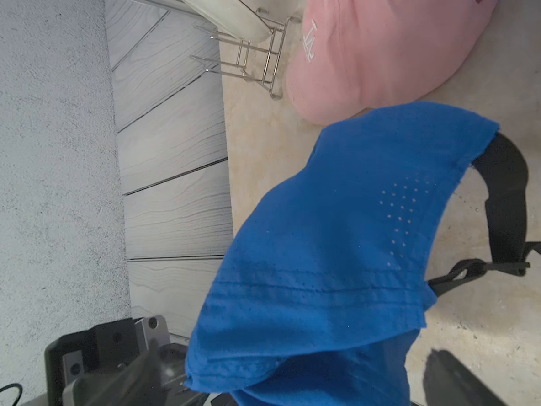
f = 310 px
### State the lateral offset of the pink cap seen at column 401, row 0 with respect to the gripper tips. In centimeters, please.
8.5 cm to the right, approximately.

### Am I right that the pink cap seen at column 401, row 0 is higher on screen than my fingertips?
Yes.

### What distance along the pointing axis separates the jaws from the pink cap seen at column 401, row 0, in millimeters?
229 mm along the approach axis.

